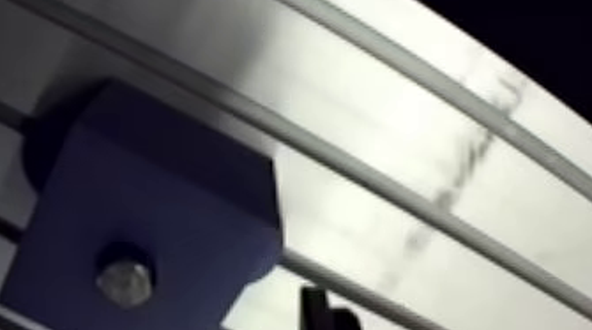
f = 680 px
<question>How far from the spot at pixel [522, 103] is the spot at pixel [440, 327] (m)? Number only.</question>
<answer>0.118</answer>
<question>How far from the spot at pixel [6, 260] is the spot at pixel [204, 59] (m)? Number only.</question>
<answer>0.131</answer>
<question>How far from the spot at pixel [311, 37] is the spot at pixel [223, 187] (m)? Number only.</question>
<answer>0.079</answer>
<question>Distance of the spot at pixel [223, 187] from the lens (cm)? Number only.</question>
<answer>22.1</answer>
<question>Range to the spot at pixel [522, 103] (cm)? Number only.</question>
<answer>27.9</answer>
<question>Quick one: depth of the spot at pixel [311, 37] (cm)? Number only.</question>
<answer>26.5</answer>
